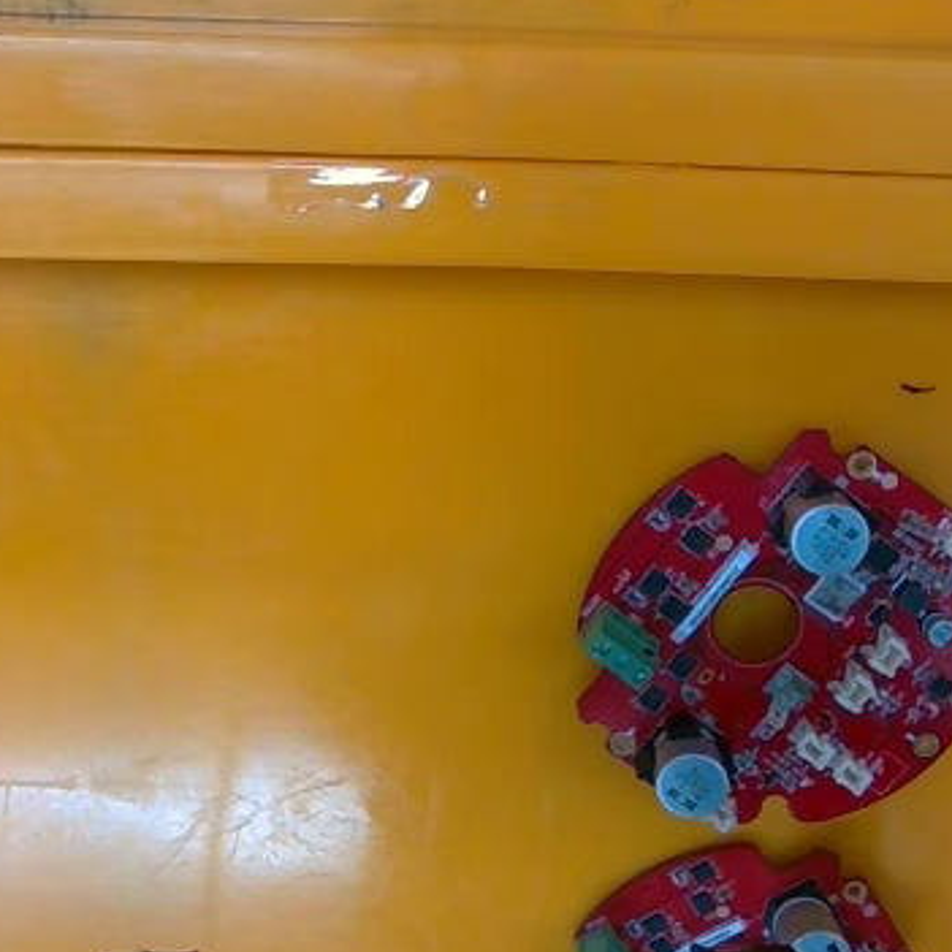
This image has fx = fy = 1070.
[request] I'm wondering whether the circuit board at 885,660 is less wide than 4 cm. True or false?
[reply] False
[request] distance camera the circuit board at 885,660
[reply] Roughly 23.8 cm
